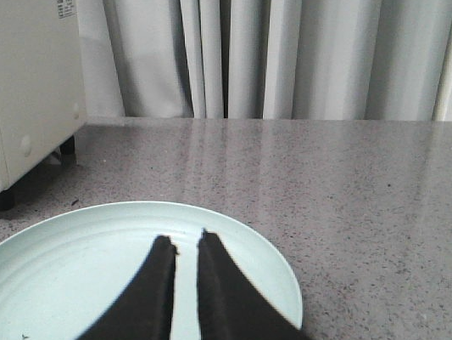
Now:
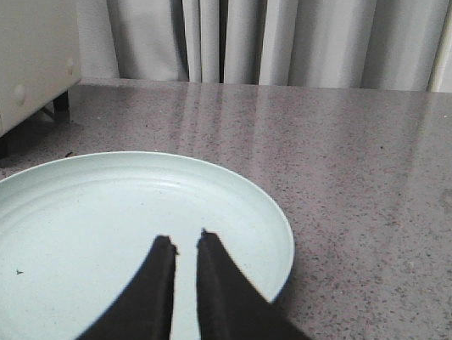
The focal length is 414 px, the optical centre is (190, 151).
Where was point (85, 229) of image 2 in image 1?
[90, 286]
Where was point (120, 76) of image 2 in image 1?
[126, 113]
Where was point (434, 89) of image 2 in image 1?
[440, 118]
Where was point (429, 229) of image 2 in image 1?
[441, 276]
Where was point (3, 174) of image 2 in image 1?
[10, 227]
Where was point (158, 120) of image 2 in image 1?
[163, 161]
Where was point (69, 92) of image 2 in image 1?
[76, 134]
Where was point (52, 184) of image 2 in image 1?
[57, 238]
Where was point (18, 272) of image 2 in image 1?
[24, 337]
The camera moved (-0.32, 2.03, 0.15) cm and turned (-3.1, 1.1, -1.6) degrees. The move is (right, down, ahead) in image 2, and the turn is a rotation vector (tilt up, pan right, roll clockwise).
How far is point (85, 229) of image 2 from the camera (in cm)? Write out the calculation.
Match in image 1: (90, 286)
Lens distortion: small
With the camera's turn undone = (90, 286) rotated by (3.1, -1.1, 1.6) degrees = (80, 259)
Disparity in y = 259 - 229 = 30 px
Pixels from centre = 259 - 151 = 108 px
Depth = (focal length · move down - pixels from centre · move ahead) / disparity = (414 · 2.03 - 108 · 0.15) / 30 = (840.42 - 16.2) / 30 = 824.22 / 30 = 27.5 cm
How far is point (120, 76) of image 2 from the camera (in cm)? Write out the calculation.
Match in image 1: (126, 113)
Lens distortion: small
With the camera's turn undone = (126, 113) rotated by (3.1, -1.1, 1.6) degrees = (119, 88)
Disparity in y = 88 - 76 = 12 px
Pixels from centre = 88 - 151 = -63 px
Depth = (focal length · move down - pixels from centre · move ahead) / disparity = (414 · 2.03 - (-63) · 0.15) / 12 = (840.42 - (-9.45)) / 12 = 849.87 / 12 = 70.8 cm
